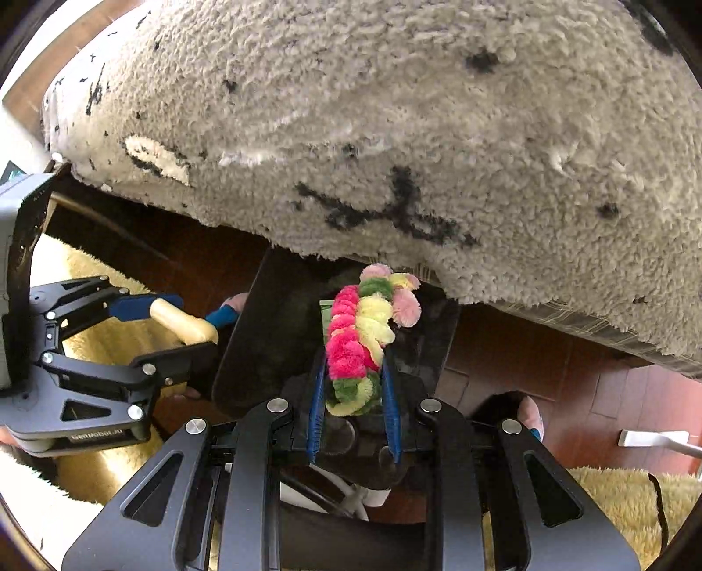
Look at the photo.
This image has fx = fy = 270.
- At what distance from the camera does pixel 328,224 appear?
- 16.7 cm
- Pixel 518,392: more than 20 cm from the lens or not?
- yes
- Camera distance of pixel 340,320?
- 11.0 cm
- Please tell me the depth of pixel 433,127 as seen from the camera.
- 7.3 cm
